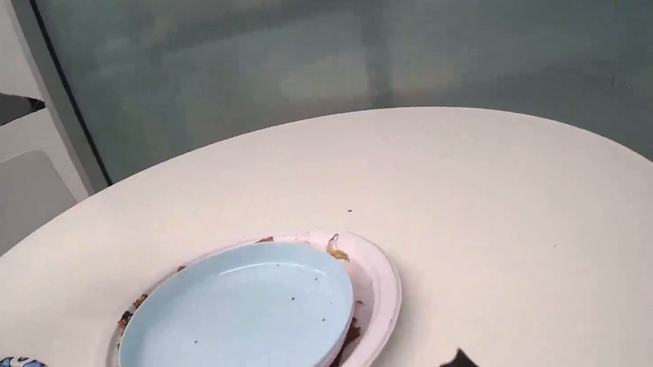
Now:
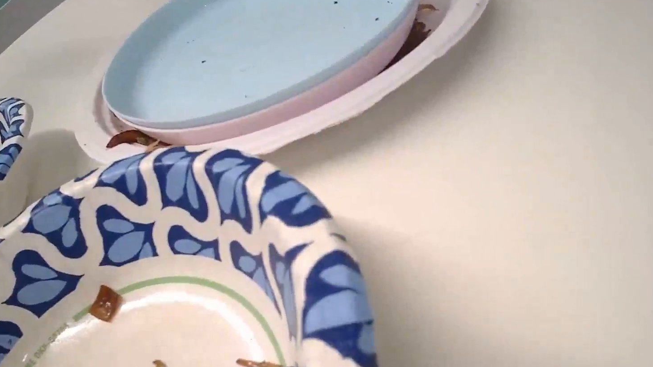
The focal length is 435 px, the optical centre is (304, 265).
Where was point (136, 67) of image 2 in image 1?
[141, 343]
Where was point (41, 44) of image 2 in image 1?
[30, 272]
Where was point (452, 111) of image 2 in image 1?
out of view
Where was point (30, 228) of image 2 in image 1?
out of view
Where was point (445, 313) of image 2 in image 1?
out of view
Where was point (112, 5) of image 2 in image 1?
[98, 244]
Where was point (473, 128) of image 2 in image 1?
out of view
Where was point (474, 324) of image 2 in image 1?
out of view
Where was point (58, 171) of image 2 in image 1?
out of view
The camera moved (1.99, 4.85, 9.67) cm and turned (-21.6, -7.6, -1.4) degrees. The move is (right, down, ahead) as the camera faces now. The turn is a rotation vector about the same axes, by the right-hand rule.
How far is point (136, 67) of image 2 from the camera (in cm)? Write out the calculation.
Same point in image 1: (141, 343)
Lens distortion: too large to triangulate
Estimated depth ~ 25.7 cm
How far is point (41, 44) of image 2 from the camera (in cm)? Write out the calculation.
Same point in image 1: (30, 272)
Lens distortion: too large to triangulate
Estimated depth ~ 48.2 cm
